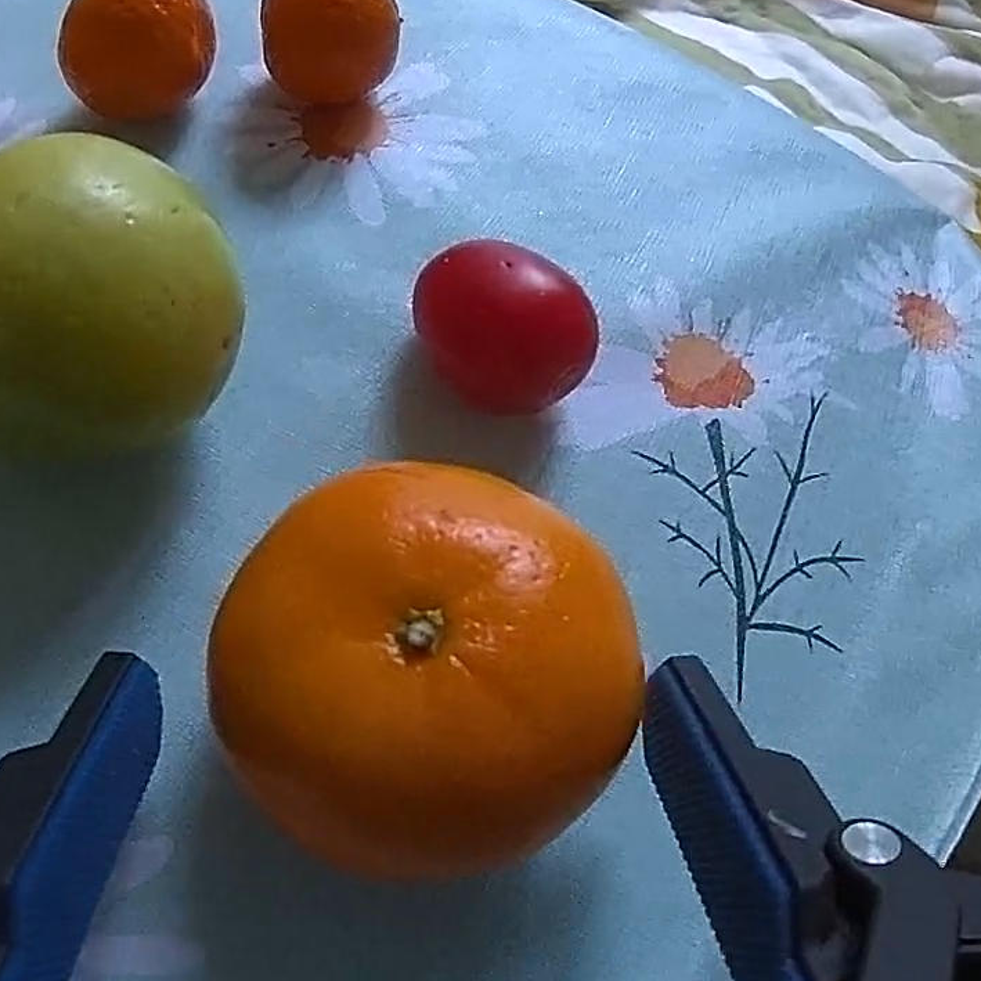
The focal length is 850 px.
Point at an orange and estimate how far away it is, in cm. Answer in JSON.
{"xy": [428, 680], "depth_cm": 9.4}
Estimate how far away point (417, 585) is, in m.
0.099
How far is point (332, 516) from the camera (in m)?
0.106
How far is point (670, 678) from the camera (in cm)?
10.4
